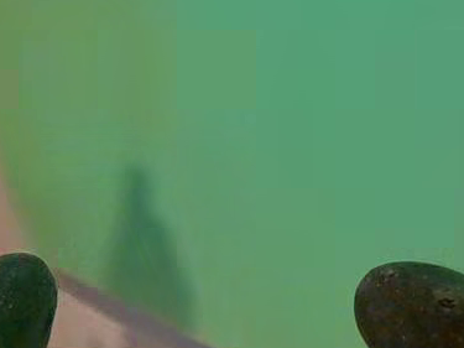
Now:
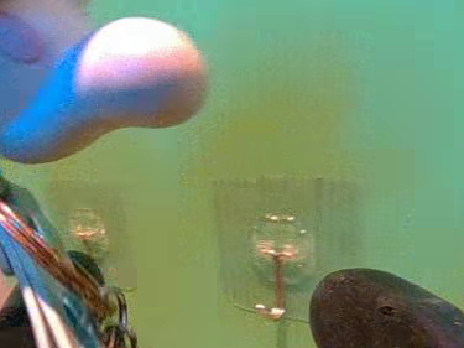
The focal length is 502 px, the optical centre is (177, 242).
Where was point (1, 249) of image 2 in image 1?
moved
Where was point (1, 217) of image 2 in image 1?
moved
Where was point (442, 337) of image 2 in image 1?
on the gripper
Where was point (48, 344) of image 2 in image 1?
moved
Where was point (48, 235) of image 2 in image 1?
moved
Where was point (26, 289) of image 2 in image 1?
moved
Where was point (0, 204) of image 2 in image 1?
moved
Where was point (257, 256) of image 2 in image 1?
out of view
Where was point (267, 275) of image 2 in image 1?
out of view
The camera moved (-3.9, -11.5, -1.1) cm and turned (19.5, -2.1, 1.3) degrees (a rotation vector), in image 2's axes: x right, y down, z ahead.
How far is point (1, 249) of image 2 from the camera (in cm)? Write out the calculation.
Same point in image 1: it moved, so can't triangulate
Depth by eye ~ 7.4 cm
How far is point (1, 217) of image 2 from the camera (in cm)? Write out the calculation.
Same point in image 1: it moved, so can't triangulate
Depth by eye ~ 7.5 cm
